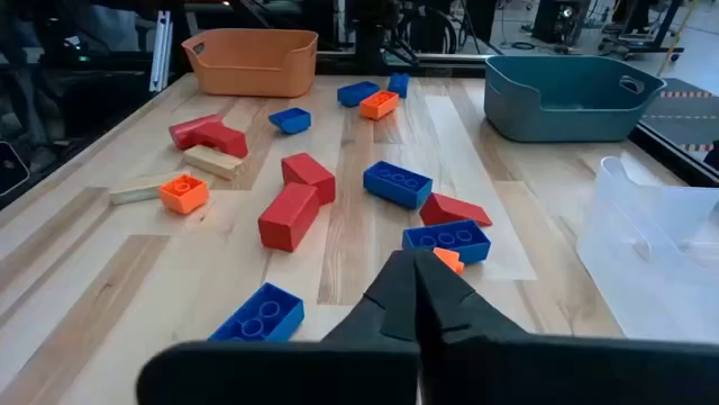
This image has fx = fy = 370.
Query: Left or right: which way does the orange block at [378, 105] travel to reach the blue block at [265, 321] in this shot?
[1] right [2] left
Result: 2
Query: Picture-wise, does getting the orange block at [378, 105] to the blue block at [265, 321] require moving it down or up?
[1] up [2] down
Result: 2
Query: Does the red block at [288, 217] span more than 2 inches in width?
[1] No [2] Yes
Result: 1
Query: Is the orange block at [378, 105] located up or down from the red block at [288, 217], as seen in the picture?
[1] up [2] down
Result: 1
